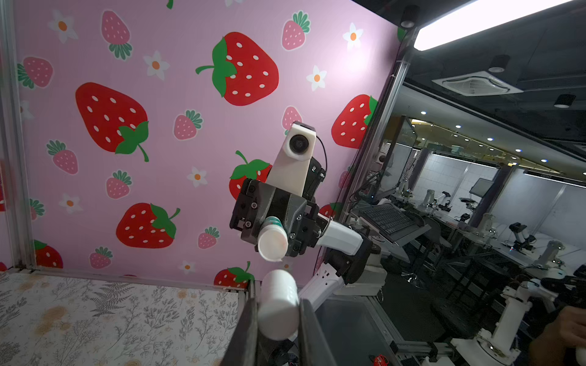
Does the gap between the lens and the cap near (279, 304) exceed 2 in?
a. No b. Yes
b. Yes
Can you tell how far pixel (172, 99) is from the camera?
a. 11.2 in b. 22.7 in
b. 22.7 in
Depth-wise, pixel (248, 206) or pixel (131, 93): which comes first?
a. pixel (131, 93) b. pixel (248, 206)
b. pixel (248, 206)
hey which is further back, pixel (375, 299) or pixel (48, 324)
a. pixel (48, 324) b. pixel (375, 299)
b. pixel (375, 299)
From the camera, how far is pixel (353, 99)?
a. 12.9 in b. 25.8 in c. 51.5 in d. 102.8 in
b. 25.8 in
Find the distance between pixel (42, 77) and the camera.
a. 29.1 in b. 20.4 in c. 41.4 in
b. 20.4 in
